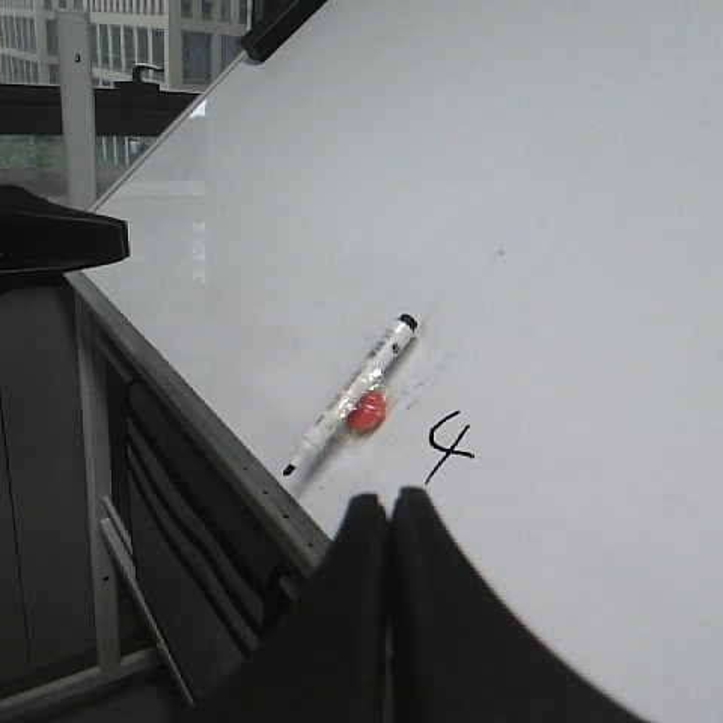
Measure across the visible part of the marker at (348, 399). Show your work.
Physical span ≈ 13.2 cm
Edge pixels: (288, 475), (413, 318)
Apparent span = √((413 − 288)² + (475 − 318)²) = 201 px
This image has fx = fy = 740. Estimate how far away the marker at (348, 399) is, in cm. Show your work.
Depth = focal length × physical span / apparent span = 740 × 13.2 / 201 = 48.6 cm
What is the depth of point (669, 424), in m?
0.359
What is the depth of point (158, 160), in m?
0.947
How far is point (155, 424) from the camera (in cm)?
69.4
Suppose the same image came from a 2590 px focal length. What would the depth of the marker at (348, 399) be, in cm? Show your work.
Depth = focal length × physical span / apparent span = 2590 × 13.2 / 201 = 170.1 cm
